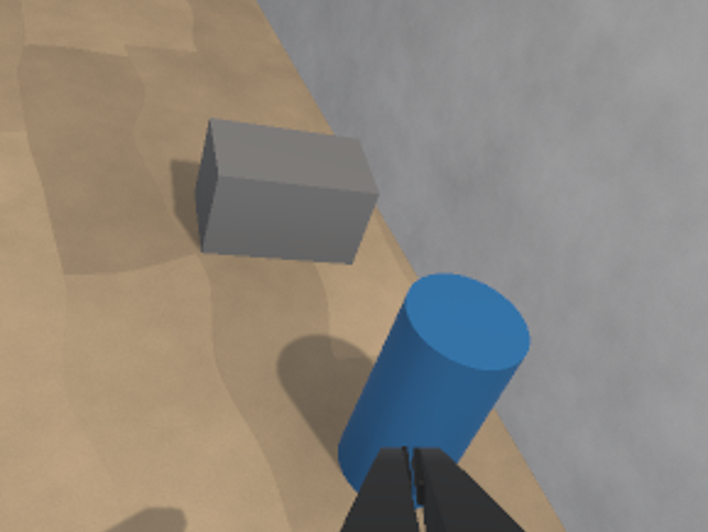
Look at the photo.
Input: Can you see whether point <187, 190> or the cylinder at <434, 373> is farther from the camera? Answer in a sentence.
Output: I think point <187, 190>.
Input: Is the gap between the camera and the block at <282, 194> smaller than 0.63 m? Write 1 for yes and 0 for no.
Output: 1
Input: At what distance from the camera does point <670, 317> appear (m)? Tell me briefly.
Output: Somewhere near 0.378 m.
Input: Kindly provide the distance between point <111, 319> and the block at <282, 194>. Give it in m. Tell me briefly.
Output: 0.083 m
Input: Which of point <40, 344> and point <101, 128> is at the greater distance from the camera? Answer in a sentence.
Output: Point <101, 128> sits farther back.
Input: Estimate how far point <344, 359> lies from the cylinder at <434, 373> in the physical scene. Give it in m. Answer in a sentence.
Output: They're about 0.092 m apart.
Input: What depth would a depth sensor at the camera report for point <111, 319> (m)? Answer in a sentence.
Output: It's roughly 0.297 m from the lens.
Input: Say the depth of point <344, 359>. Give it in m. Tell me briefly.
Output: Estimated at 0.316 m.
